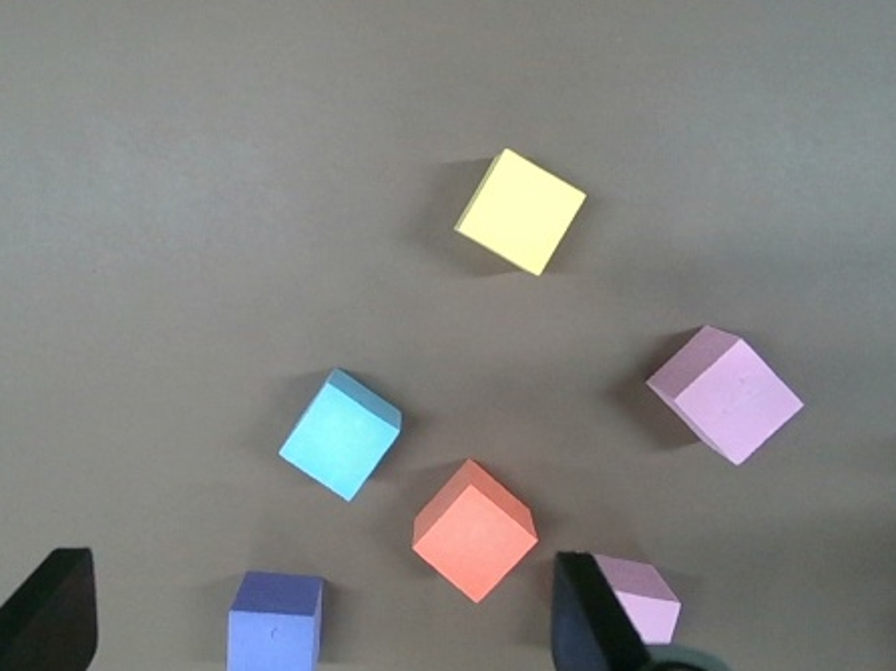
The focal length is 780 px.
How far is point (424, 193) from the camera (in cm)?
56.4
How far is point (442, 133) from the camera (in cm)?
55.9
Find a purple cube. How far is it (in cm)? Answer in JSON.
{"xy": [274, 631], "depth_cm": 54.4}
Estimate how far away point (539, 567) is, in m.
0.59
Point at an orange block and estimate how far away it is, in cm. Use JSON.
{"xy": [475, 529], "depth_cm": 52.7}
